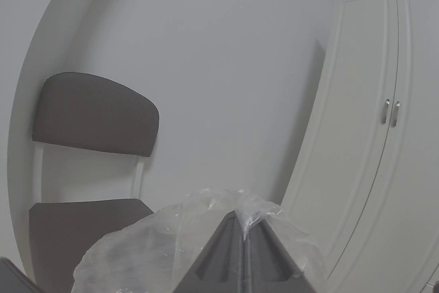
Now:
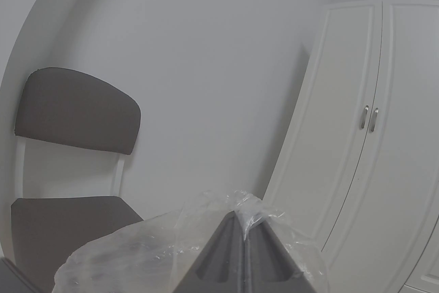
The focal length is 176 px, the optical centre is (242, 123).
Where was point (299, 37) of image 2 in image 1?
[313, 32]
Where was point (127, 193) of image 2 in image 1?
[147, 195]
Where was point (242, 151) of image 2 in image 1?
[260, 150]
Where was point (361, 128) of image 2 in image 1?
[382, 123]
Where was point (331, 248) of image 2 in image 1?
[354, 248]
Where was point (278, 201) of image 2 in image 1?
[299, 201]
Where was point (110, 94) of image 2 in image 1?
[128, 97]
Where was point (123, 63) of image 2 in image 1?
[139, 65]
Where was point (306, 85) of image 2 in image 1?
[324, 81]
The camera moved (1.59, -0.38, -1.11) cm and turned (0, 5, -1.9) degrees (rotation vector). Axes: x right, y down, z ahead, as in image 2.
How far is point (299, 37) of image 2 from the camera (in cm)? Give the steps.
Same point in image 1: (313, 32)
Lens distortion: too large to triangulate
Depth ≈ 122.6 cm
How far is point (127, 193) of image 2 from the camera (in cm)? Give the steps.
Same point in image 1: (147, 195)
Lens distortion: too large to triangulate
Depth ≈ 62.0 cm
